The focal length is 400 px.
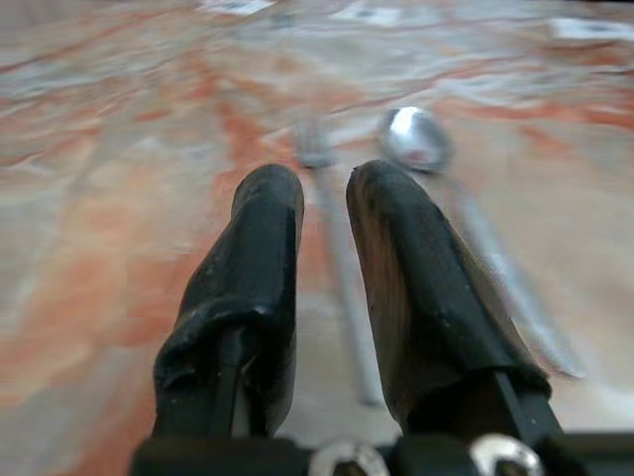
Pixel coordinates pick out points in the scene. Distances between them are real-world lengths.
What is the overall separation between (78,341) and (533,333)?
0.570 feet

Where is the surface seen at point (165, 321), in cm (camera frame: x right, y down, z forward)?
(-6.1, 3.7, 15.8)

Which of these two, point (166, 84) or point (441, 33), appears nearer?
point (166, 84)

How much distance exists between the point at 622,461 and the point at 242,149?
247mm

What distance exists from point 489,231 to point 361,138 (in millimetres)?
117

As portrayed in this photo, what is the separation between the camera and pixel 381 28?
521mm

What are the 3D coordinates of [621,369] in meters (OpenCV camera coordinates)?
(0.106, 0.048, 0.135)

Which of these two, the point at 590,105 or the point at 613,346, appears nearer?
the point at 613,346

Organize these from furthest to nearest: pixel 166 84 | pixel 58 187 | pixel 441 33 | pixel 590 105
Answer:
1. pixel 441 33
2. pixel 166 84
3. pixel 590 105
4. pixel 58 187

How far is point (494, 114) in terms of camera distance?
302 mm

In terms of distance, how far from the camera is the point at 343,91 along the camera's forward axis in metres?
0.34

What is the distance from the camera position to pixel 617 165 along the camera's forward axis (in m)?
0.24

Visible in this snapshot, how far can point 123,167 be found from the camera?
0.826 feet

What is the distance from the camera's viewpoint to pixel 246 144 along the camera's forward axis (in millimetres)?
270

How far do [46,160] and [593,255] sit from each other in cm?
32.4

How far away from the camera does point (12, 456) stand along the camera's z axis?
119 mm

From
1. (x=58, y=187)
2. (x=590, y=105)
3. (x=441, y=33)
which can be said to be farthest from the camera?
(x=441, y=33)

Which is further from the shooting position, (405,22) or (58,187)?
(405,22)

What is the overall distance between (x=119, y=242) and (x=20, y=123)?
196mm

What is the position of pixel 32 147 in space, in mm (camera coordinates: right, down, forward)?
(-201, -58, 276)

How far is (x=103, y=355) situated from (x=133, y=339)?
1.1 centimetres

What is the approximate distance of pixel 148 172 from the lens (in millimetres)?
247

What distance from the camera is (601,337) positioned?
145mm
